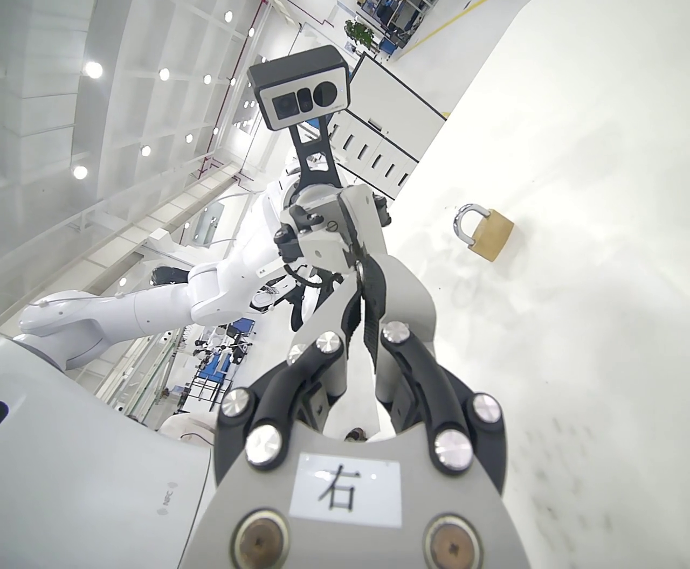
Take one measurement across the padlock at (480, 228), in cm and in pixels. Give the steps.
Real size ≈ 4.3 cm
Edges: (468, 247), (494, 209)
Apparent size = √((494 − 468)² + (247 − 209)²) = 46 px
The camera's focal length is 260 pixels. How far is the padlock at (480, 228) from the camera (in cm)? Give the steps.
Distance = focal length × real size ÷ apparent size = 260 × 4.3 ÷ 46 = 24.3 cm
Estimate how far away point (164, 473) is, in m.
0.326
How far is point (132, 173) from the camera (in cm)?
412.6
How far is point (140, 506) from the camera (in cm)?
28.1
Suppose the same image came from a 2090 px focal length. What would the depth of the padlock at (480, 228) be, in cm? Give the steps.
Distance = focal length × real size ÷ apparent size = 2090 × 4.3 ÷ 46 = 195.4 cm
